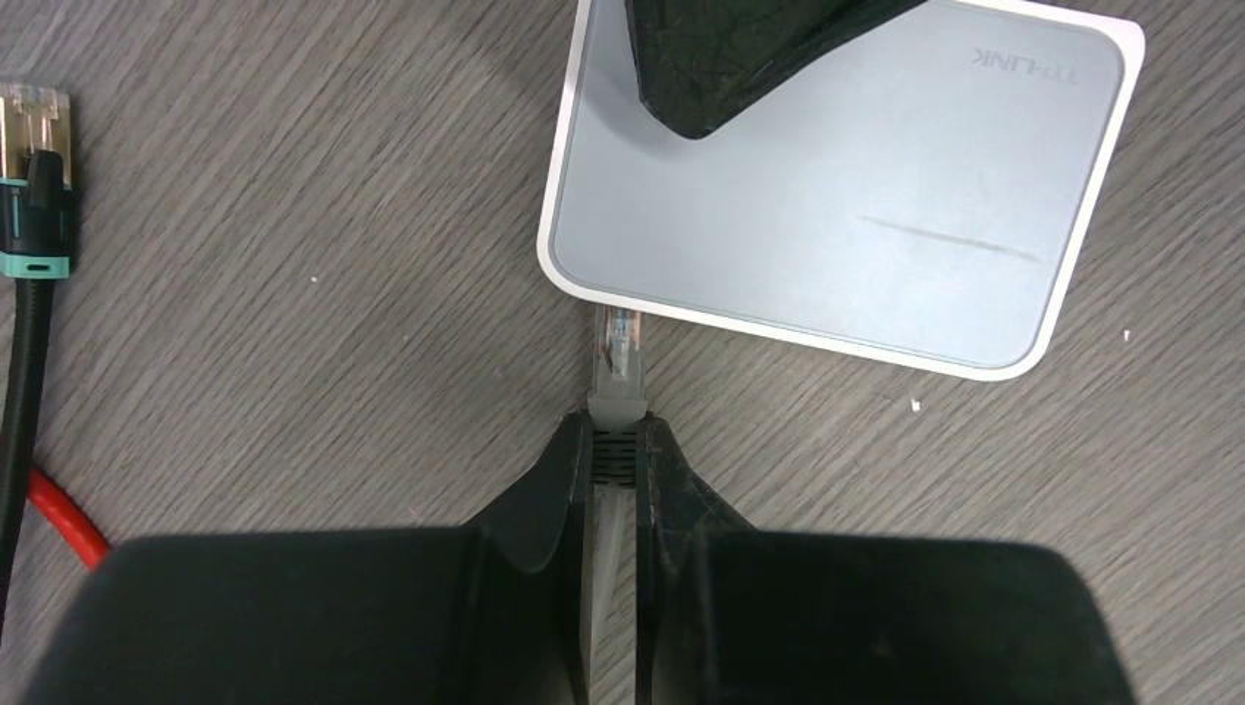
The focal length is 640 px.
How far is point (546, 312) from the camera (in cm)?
15.0
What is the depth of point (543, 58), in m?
0.140
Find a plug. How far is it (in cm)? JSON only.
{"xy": [37, 175], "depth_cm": 13.6}
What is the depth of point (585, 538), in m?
0.101
